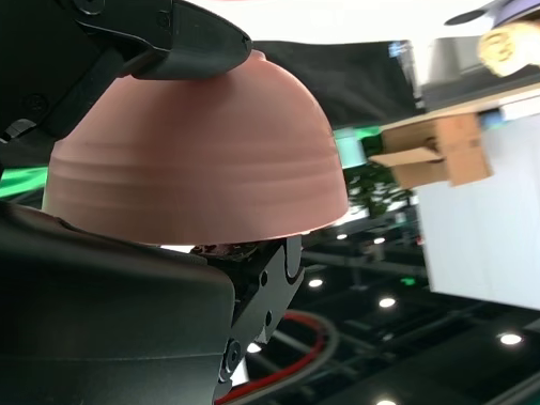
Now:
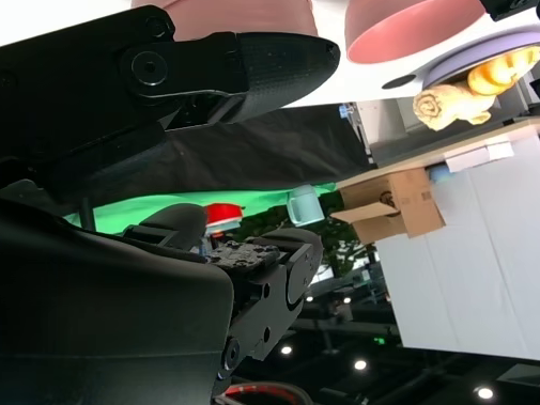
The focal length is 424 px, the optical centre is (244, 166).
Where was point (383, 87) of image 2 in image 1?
[446, 23]
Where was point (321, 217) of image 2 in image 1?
[360, 162]
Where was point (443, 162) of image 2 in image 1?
[497, 109]
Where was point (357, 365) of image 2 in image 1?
[383, 303]
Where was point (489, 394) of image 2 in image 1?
[512, 341]
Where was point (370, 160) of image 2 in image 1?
[418, 104]
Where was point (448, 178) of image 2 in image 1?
[501, 126]
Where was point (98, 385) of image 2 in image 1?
on the gripper
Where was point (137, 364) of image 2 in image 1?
on the gripper
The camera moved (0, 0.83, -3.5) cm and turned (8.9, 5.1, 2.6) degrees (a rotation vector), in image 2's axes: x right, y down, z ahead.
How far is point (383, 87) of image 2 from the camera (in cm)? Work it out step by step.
Same point in image 1: (446, 23)
Lens distortion: small
Without the rotation = (446, 23) rotated by (-8.9, -5.1, -2.6) degrees = (390, 90)
Disparity in x = 390 − 383 = 7 px, too small to triangulate
Depth by eye ≈ 70.7 cm
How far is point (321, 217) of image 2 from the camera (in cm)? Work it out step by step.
Same point in image 1: (360, 162)
Lens distortion: small
Without the rotation = (360, 162) rotated by (-8.9, -5.1, -2.6) degrees = (322, 223)
Disparity in y = 223 − 217 = 6 px, too small to triangulate
Depth by eye ≈ 102.9 cm
